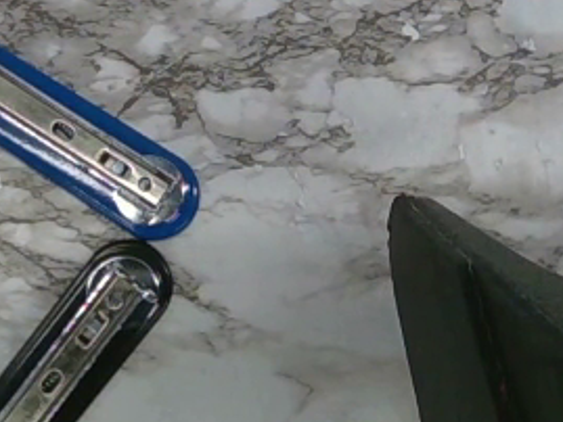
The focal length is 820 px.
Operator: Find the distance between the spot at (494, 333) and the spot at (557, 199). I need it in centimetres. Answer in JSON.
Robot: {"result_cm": 28.7}
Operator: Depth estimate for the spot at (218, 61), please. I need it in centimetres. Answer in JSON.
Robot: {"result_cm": 34.5}
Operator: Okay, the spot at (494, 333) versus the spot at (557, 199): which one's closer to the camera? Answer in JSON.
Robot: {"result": "spot at (494, 333)"}
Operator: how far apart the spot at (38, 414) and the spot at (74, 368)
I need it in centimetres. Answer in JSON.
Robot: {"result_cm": 2.1}
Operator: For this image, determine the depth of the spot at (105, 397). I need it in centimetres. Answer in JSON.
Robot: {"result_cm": 33.3}
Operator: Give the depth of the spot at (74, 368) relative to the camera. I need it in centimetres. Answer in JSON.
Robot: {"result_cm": 30.6}
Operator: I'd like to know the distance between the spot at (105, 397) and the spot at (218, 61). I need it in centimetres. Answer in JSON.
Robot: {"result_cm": 14.5}
